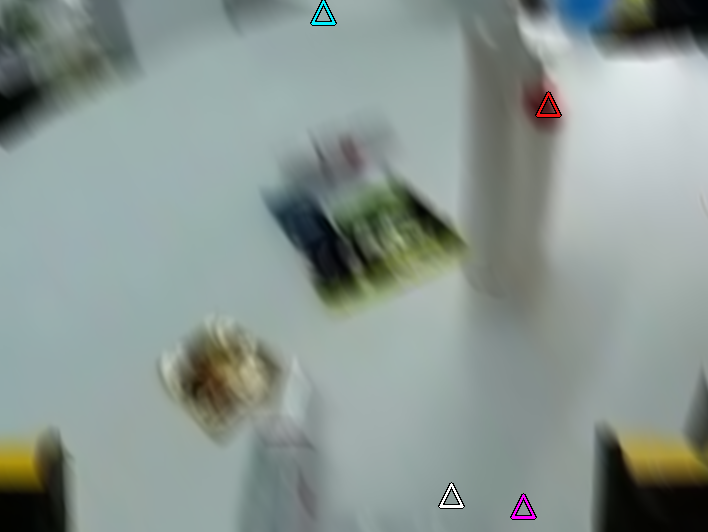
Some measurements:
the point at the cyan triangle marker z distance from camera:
107 cm
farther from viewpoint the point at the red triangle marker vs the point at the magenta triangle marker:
the point at the red triangle marker
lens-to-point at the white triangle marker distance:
21 cm
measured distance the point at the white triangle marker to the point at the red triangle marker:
21 cm
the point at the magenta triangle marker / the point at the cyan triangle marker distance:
117 cm
